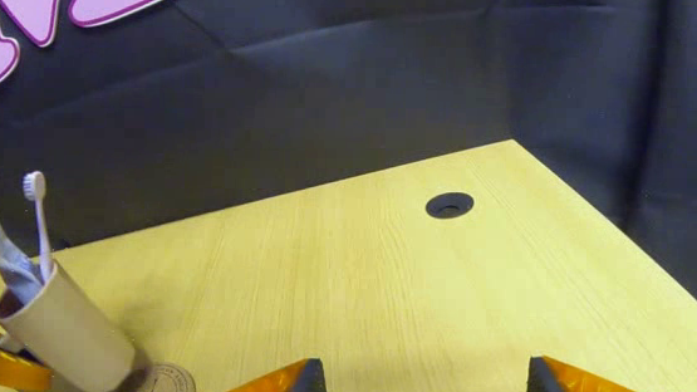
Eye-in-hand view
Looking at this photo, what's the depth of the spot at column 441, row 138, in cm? Its depth is about 55.4 cm.
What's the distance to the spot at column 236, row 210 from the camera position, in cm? 56.8 cm or so.
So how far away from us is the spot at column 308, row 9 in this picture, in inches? Approximately 16.5 in.
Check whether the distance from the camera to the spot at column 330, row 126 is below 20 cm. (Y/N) N
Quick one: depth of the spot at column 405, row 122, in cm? The spot at column 405, row 122 sits about 53.1 cm away.
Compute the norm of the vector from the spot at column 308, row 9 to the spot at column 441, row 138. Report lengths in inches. Estimated: 10.7 in.
